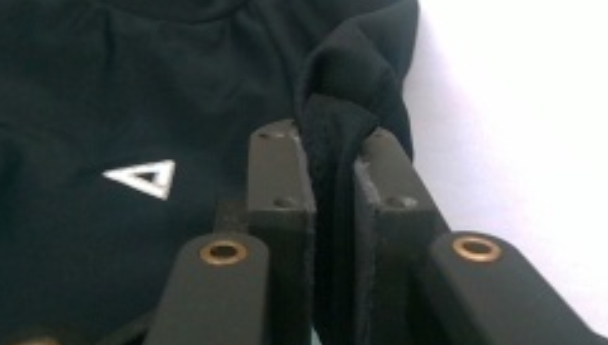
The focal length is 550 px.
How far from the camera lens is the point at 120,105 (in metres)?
0.206

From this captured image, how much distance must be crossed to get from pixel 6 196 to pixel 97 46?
0.233ft

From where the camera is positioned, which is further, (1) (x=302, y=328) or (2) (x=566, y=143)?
(2) (x=566, y=143)

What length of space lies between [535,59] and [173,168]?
0.441ft

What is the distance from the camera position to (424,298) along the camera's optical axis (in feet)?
0.256

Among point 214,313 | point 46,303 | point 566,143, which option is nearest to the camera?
point 214,313

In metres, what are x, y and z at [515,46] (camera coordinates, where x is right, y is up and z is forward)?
(0.077, 0.046, 0.205)

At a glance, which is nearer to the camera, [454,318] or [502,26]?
[454,318]

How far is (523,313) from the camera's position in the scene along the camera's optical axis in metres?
0.064

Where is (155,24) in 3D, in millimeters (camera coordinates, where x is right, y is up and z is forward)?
(-59, 58, 215)

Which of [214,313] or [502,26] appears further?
[502,26]

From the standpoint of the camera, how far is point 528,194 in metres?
0.184

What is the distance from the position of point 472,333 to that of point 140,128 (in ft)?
0.532

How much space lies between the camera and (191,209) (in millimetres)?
169

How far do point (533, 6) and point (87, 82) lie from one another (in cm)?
17.2

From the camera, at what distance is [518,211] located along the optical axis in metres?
0.182

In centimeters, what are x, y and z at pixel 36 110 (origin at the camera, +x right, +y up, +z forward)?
(-10.4, 2.4, 20.9)

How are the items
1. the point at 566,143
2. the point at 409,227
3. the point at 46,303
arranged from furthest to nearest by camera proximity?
the point at 566,143 → the point at 46,303 → the point at 409,227

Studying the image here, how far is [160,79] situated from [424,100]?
0.320ft

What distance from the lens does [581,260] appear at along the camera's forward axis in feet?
0.570

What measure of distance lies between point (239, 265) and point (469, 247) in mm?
32

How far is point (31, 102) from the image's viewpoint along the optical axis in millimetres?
211

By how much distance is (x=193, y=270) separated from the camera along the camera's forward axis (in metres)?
0.072
